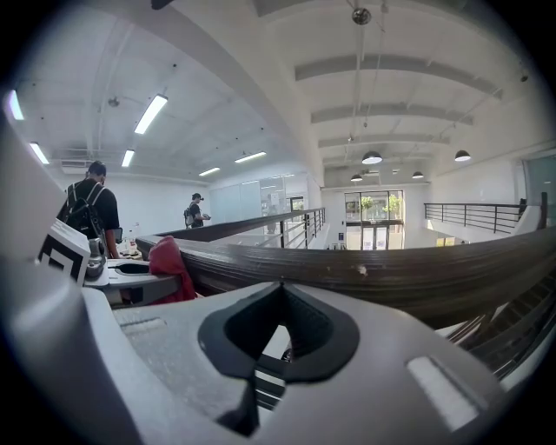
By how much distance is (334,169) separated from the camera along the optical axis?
640.2 cm

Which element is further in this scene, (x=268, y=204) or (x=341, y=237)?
(x=341, y=237)

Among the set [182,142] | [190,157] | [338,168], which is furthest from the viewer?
[338,168]

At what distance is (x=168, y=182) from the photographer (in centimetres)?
450.7

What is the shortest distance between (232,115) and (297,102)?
1.85m

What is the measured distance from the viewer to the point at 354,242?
6.89 meters

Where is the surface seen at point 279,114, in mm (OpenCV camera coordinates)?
(-35, -1135, 1233)

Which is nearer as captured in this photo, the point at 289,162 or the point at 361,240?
the point at 289,162

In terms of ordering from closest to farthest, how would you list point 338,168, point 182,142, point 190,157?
point 182,142 < point 190,157 < point 338,168

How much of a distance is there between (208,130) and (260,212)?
3.49 metres

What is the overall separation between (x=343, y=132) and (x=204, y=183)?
6.43 meters

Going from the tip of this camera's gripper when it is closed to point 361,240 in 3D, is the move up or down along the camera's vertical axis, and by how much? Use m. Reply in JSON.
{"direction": "down", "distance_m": 1.314}

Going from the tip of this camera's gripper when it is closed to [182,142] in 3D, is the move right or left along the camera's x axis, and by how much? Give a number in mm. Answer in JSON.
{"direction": "left", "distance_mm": 3449}

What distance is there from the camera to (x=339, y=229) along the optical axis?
7.06 m

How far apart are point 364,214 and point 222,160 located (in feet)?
25.76

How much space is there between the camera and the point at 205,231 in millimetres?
594

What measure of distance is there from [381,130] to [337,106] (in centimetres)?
202.6

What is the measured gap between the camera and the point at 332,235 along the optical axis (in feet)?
23.57

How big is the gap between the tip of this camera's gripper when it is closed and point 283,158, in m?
5.27

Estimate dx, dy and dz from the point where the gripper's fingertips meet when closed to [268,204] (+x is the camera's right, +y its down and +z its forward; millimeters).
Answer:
(-532, -523, 5039)

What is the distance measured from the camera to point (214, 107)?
240.5 centimetres

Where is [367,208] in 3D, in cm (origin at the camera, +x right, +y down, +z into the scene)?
(471.4, -46.0, 652.8)

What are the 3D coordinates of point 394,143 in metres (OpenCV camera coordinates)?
(4.517, -2.920, 3.860)

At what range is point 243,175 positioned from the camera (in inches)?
215.12

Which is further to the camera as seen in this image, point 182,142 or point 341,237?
point 341,237

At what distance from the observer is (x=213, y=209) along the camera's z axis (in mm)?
6139

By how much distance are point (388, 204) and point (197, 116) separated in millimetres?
9174
